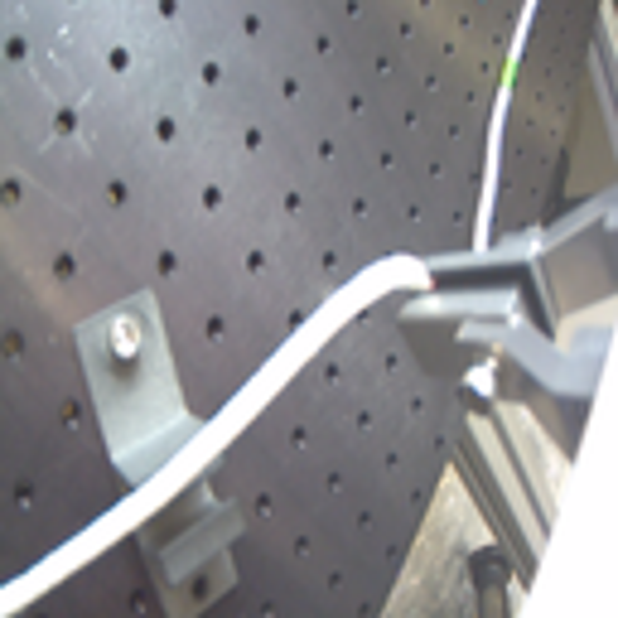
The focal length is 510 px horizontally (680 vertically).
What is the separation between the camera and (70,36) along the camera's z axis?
138 mm

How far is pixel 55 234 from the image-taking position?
138mm

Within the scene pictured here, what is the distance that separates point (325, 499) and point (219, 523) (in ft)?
0.22

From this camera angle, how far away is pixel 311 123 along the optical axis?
7.69 inches

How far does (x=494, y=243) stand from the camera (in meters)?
0.28

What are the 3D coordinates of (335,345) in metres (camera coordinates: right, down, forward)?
(0.009, 0.010, 0.204)

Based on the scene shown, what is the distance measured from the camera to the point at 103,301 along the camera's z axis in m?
0.15

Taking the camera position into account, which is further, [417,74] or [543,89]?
[543,89]

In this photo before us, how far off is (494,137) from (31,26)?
0.765 ft

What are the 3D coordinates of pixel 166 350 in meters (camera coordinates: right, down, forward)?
(-0.047, 0.009, 0.157)

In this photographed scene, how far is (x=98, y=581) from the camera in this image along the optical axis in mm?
145

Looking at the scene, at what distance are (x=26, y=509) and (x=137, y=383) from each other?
46 millimetres

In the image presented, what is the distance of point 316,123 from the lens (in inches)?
7.75

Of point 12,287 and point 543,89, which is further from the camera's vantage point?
point 543,89

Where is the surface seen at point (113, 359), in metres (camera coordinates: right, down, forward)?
(-0.061, 0.011, 0.146)

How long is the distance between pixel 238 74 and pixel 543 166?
22.9cm

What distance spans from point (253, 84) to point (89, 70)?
6.1cm

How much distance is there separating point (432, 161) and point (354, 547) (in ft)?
0.46

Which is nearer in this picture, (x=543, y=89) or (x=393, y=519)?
(x=393, y=519)

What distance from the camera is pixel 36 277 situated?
135 mm

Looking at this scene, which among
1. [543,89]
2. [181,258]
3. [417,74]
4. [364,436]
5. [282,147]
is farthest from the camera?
[543,89]

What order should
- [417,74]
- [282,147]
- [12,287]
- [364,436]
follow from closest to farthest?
1. [12,287]
2. [282,147]
3. [364,436]
4. [417,74]

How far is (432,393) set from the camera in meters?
0.24
